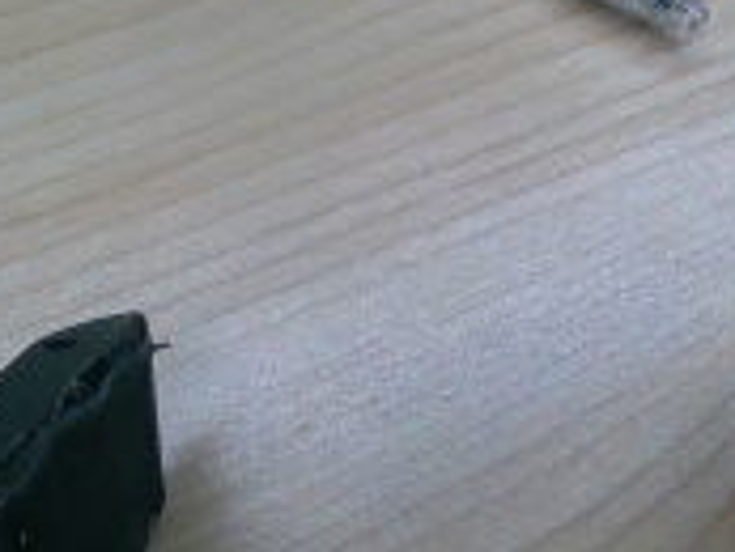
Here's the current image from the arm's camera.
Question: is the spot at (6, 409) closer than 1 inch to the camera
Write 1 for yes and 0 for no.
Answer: 0

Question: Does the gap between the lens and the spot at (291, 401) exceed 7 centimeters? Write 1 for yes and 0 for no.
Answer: 1

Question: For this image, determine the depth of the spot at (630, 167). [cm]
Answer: around 12.7 centimeters

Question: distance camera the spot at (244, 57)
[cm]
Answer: around 14.0 centimeters

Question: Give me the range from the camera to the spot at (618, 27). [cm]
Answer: around 14.1 centimeters

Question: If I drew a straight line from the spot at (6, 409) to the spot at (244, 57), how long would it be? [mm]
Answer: around 80 millimeters

